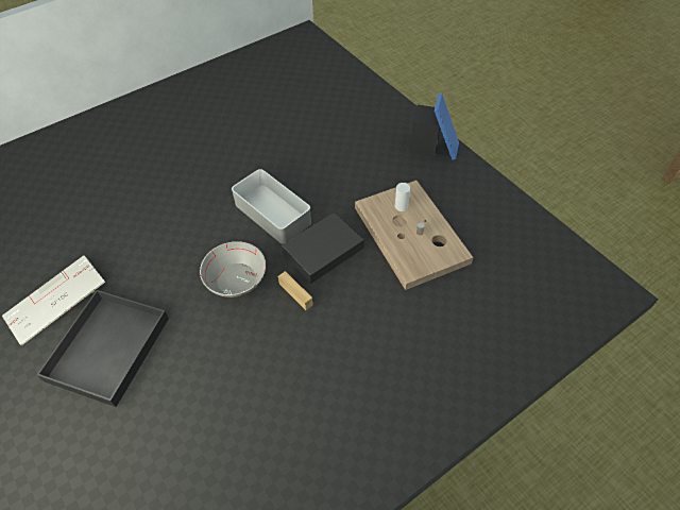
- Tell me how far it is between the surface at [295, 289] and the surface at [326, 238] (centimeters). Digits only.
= 11
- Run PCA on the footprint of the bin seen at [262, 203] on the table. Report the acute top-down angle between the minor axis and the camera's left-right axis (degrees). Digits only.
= 44
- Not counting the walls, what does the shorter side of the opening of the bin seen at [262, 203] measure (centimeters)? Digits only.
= 7
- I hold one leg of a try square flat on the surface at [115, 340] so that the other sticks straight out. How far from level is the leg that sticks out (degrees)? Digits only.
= 90
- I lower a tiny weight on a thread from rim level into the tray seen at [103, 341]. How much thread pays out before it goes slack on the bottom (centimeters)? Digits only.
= 2
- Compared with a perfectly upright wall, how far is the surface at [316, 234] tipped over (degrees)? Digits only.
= 90
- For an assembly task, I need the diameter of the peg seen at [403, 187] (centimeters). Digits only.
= 2
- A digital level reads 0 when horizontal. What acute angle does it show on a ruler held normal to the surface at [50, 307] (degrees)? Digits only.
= 82
